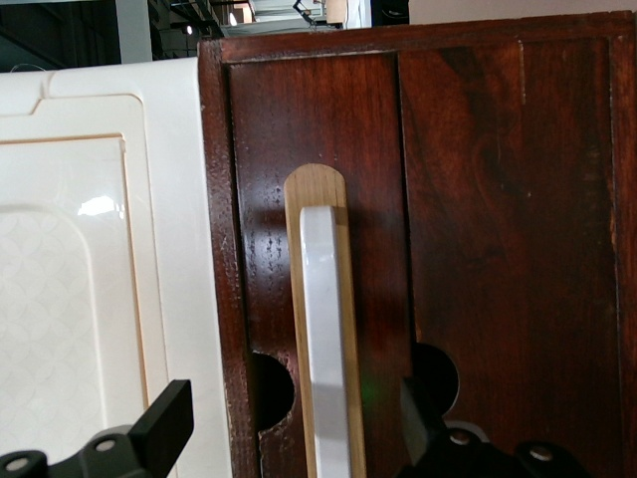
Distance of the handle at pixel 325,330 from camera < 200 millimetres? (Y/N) Y
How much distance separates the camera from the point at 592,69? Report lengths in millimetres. Around 177 millimetres.
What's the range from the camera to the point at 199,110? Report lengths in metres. Depth: 0.186 metres.
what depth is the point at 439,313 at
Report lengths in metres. Its depth is about 0.187 metres.
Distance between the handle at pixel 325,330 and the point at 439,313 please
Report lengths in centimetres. About 6.2 centimetres.
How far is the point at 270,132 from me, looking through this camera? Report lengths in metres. It's about 0.185 metres away.
